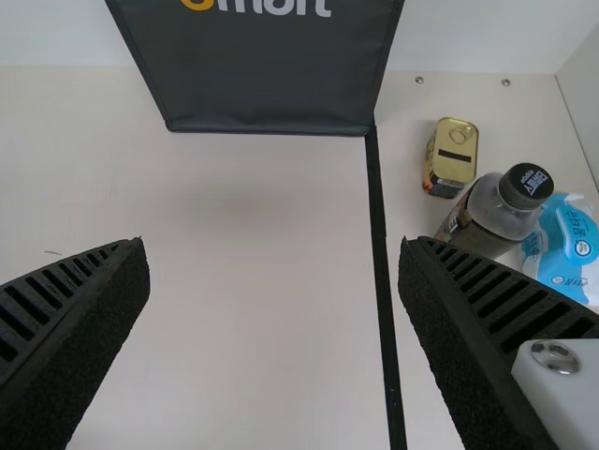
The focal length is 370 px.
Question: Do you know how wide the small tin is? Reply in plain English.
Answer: Close to 0.061 meters.

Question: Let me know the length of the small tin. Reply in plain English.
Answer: Around 0.106 meters long.

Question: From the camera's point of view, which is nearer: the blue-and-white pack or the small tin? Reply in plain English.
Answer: The blue-and-white pack is nearer.

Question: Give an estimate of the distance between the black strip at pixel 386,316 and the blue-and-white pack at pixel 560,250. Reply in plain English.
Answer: About 0.207 meters, straight-line.

